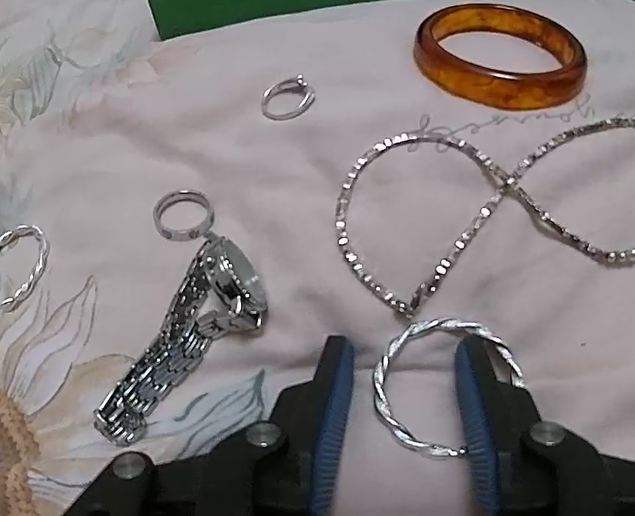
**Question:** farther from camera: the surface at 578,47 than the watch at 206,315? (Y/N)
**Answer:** Y

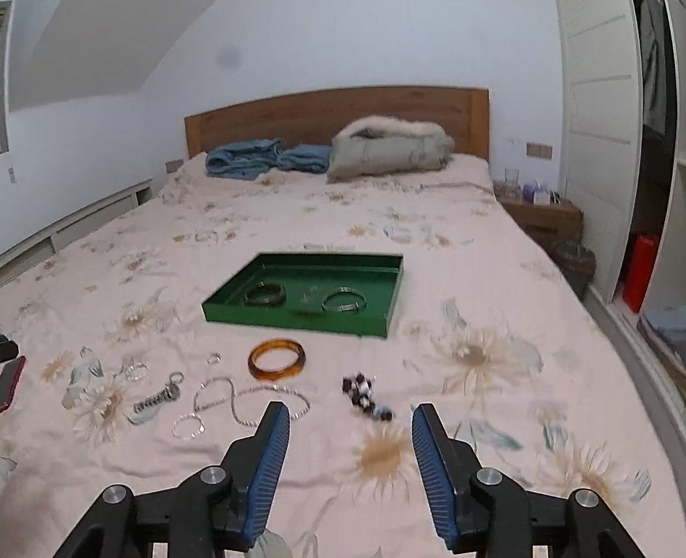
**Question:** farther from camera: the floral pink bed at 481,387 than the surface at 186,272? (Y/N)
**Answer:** N

